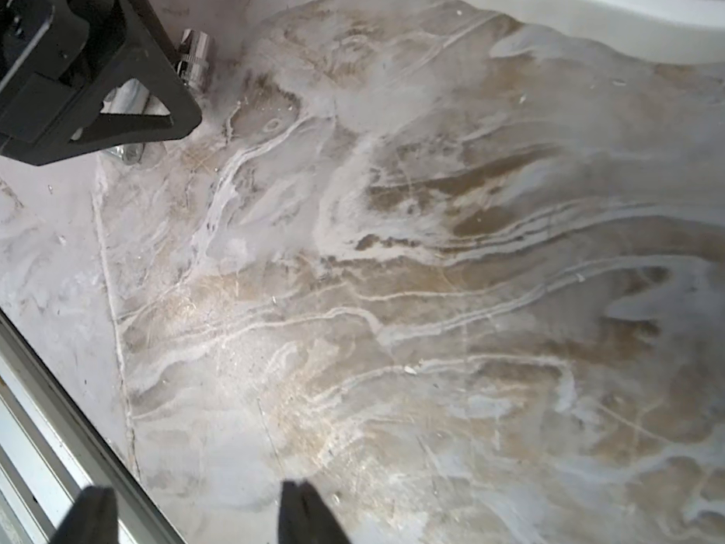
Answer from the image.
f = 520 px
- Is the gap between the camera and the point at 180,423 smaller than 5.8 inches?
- no
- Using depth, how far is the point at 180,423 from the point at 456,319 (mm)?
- About 136 millimeters.
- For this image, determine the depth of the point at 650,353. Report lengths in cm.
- Around 20.9 centimeters.
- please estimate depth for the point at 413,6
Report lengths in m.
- That's 0.224 meters.
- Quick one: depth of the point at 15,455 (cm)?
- 27.9 centimeters from the camera.
